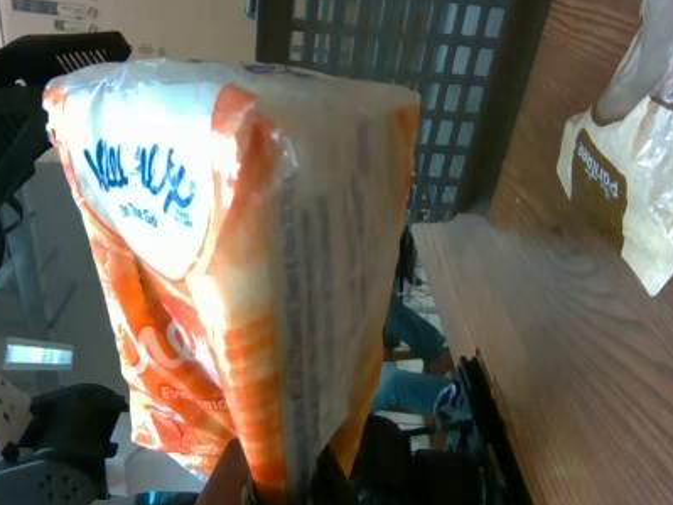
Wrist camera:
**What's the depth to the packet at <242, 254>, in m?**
0.063 m.

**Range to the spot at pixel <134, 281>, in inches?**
3.3 in.

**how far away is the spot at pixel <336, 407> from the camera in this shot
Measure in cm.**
7.9 cm.

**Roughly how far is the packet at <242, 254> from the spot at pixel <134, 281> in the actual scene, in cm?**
2.8 cm.

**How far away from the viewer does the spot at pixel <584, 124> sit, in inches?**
15.5 in.

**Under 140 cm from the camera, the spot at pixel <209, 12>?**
Yep.

